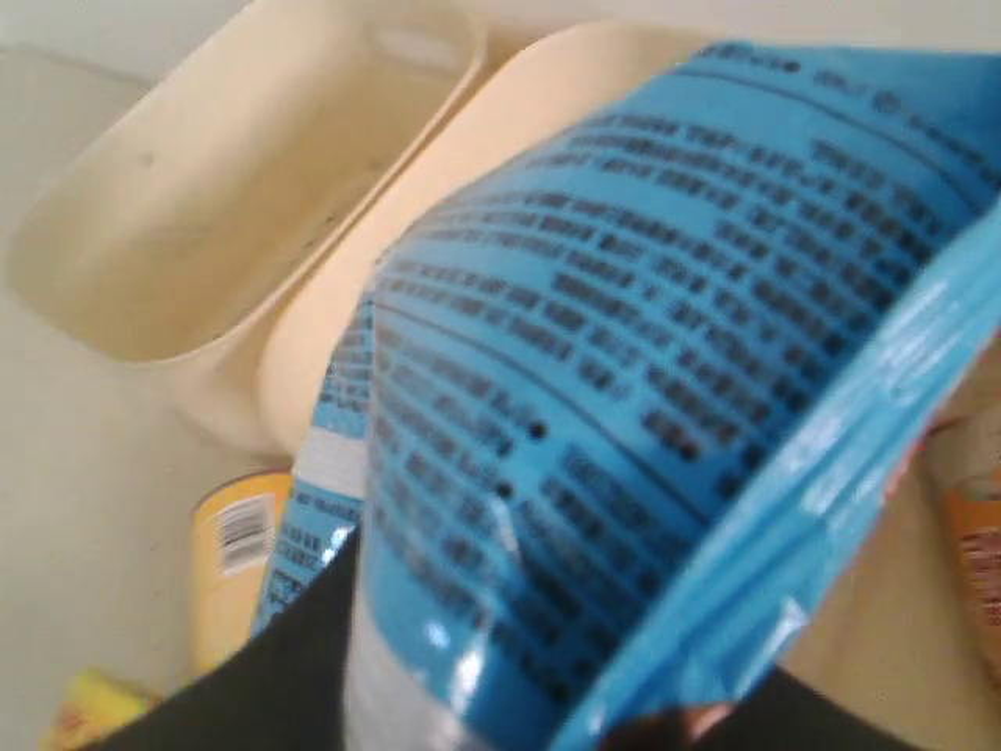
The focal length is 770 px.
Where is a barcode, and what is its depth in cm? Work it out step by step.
Pixel: (244, 524)
Edge pixels: (244, 501), (251, 565)
Apparent span = sqrt((251 - 244)**2 + (565 - 501)**2) = 64 px
Physical span ~ 3.2 cm
Depth = focal length * physical span / apparent span = 770 * 3.2 / 64 = 38.5 cm
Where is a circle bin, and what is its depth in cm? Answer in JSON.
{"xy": [165, 251], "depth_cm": 47.9}
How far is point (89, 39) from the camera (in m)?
0.722
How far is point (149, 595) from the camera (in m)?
0.432
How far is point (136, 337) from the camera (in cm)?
46.3
